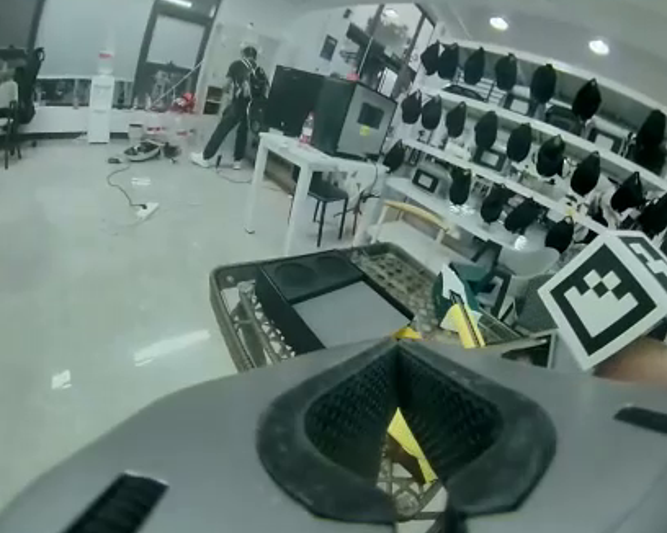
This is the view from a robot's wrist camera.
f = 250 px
- between pixel column 345, row 197 and pixel column 517, row 133 which is further from camera
= pixel column 345, row 197
- between pixel column 196, row 100 and pixel column 558, row 200 which is further from camera
= pixel column 196, row 100
- between pixel column 242, row 237 and pixel column 309, row 79 which is further from camera
= pixel column 242, row 237
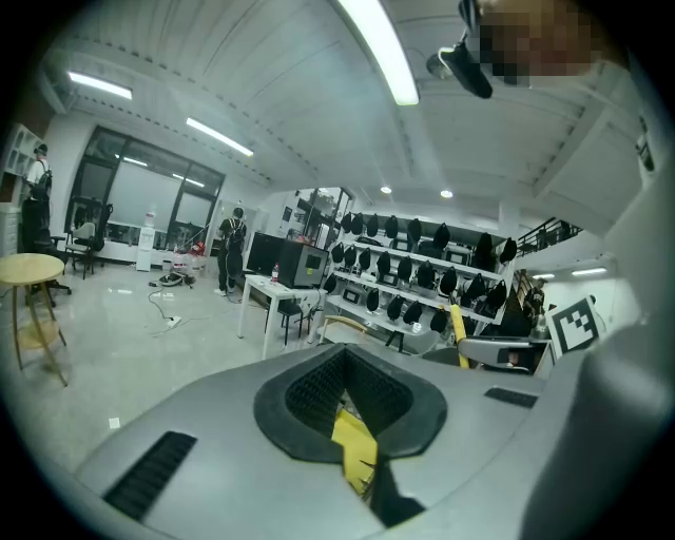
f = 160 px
- between pixel column 291, row 137 and pixel column 469, row 312 which is further from camera
= pixel column 291, row 137
- between pixel column 294, row 218 and pixel column 201, row 249 which is further from camera
= pixel column 294, row 218
- between pixel column 438, row 325 and pixel column 461, row 336 which is further from camera
= pixel column 438, row 325
